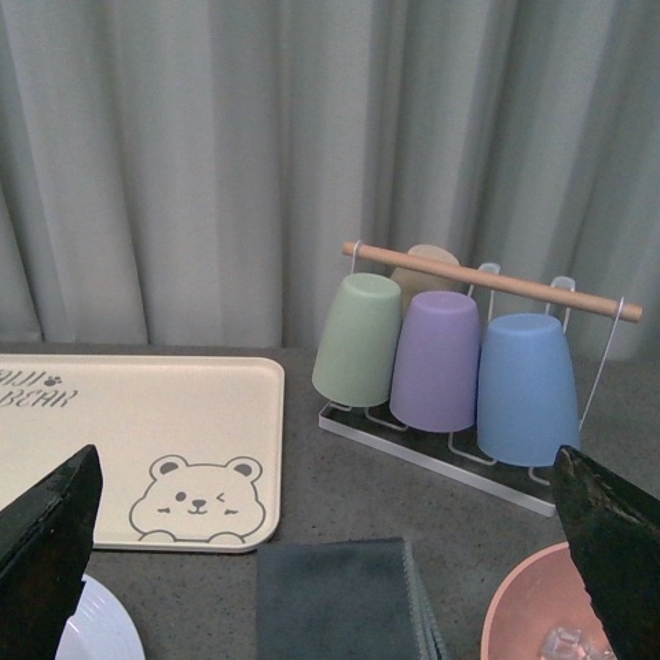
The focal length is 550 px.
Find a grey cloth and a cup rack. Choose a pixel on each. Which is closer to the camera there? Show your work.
Grey cloth: pixel (349, 598), depth ≈ 38.6 cm
Cup rack: pixel (451, 454), depth ≈ 51.2 cm
Depths: 38.6 < 51.2
Closer: grey cloth
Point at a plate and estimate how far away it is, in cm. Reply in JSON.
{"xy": [99, 631], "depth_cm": 34.9}
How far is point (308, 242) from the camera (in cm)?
65.7
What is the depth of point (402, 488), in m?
0.491
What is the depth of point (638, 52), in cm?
55.1
